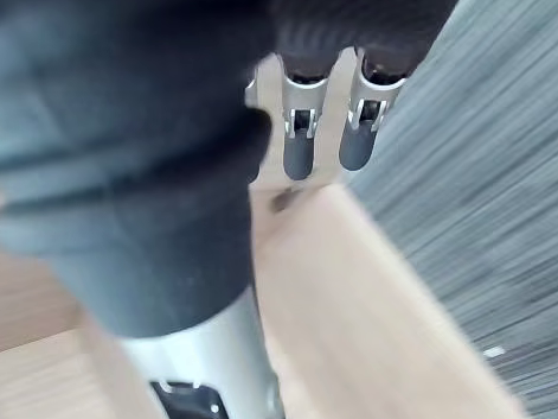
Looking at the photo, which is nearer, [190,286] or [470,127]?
[190,286]

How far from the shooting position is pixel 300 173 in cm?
19.3

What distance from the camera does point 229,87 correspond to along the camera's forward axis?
4.8 cm

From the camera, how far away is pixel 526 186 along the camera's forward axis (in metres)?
0.577

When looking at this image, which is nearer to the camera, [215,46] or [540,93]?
[215,46]

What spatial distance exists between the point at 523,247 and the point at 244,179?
66.4cm

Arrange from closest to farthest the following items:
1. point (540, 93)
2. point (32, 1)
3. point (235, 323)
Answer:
1. point (32, 1)
2. point (235, 323)
3. point (540, 93)

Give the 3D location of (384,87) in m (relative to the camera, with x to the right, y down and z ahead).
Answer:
(0.043, -0.049, 0.159)

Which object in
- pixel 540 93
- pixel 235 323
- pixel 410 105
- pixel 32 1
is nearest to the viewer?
pixel 32 1

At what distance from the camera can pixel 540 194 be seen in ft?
1.859

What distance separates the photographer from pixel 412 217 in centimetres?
69.8

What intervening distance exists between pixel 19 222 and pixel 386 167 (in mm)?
718

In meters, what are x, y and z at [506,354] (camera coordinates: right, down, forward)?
(0.392, 0.251, 0.619)

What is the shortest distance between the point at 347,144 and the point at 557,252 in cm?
53.2

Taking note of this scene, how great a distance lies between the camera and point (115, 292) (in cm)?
4.9

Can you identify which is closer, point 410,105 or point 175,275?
point 175,275

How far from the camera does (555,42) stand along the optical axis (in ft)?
1.764

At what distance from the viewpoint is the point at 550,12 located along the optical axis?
1.764ft

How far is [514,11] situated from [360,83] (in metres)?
0.552

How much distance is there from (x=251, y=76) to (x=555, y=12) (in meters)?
0.652

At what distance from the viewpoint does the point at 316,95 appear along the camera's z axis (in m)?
0.154

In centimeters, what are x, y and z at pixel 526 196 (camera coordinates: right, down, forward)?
(37.6, -1.7, 57.8)

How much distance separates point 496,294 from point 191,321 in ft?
2.279
